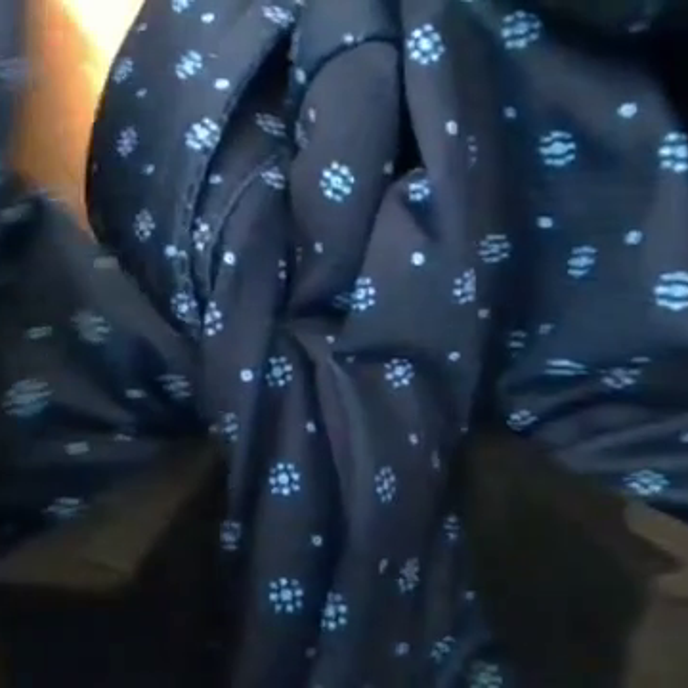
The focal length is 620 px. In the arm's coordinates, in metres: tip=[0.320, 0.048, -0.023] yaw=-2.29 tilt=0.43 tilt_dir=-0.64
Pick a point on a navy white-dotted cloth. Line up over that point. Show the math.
Navy white-dotted cloth: pixel (448, 287)
Going straight down, the gripper lands at: (352, 450)
Offset right in the picture ≈ 0.013 m
Offset up in the picture ≈ 0.026 m
Picture right, in the arm's axes = (cos(yaw), sin(yaw)) = (cos(-2.29), sin(-2.29)) = (-0.659, -0.752)
Picture up, in the arm's axes = (-sin(yaw), cos(yaw)) = (0.752, -0.659)
Move = offset right · picture right + offset up · picture up = 0.013 · (-0.659, -0.752) + 0.026 · (0.752, -0.659) = (0.011, -0.027) m
Goal = tip + move = (0.320, 0.048) + (0.011, -0.027) = (0.331, 0.021) m
Distance to move = √(0.011² + (-0.027)²) = 0.029 m
Lined up before moving (within 0.02 m)? 0.029 ≥ 0.02, so no
